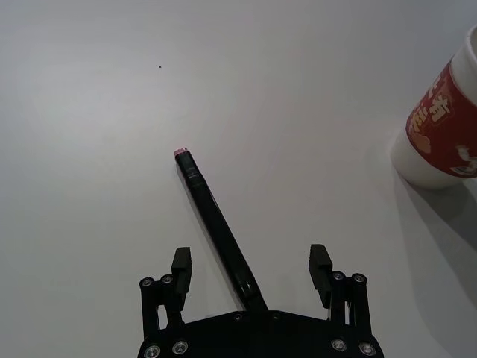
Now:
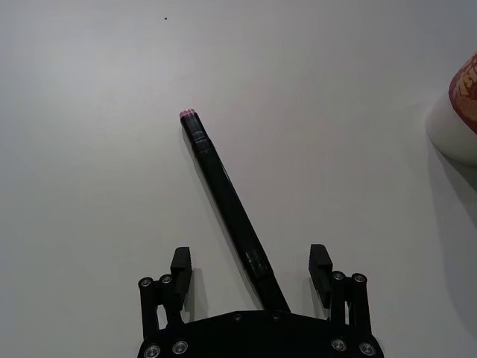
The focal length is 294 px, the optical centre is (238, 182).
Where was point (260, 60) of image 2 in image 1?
[244, 102]
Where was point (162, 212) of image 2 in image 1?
[159, 238]
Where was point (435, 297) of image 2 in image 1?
[406, 309]
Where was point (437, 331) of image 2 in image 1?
[409, 341]
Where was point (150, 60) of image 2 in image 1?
[147, 103]
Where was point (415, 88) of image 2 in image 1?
[380, 123]
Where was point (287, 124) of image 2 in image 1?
[269, 158]
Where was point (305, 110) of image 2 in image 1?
[285, 145]
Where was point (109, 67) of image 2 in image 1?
[111, 110]
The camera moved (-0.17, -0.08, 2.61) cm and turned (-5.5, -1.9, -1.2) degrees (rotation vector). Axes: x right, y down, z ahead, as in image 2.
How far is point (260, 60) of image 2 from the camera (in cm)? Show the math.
Same point in image 1: (244, 102)
Lens distortion: small
Corrected for the turn = (244, 102) rotated by (5.5, 1.9, 1.2) degrees = (256, 71)
Disparity in y = 71 − 60 = 11 px
Pixels from centre = 71 − 182 = -111 px
Depth = (focal length × move down − pixels from centre × move ahead) / disparity = (294 × (-0.08) − (-111) × 2.61) / 11 = (-23.52 − (-289.71)) / 11 = 266.19 / 11 = 24.2 cm
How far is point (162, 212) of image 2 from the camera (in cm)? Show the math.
Same point in image 1: (159, 238)
Lens distortion: small
Corrected for the turn = (159, 238) rotated by (5.5, 1.9, 1.2) degrees = (169, 207)
Disparity in x = 169 − 162 = 7 px, too small to triangulate
Depth by eye ≈ 19.9 cm
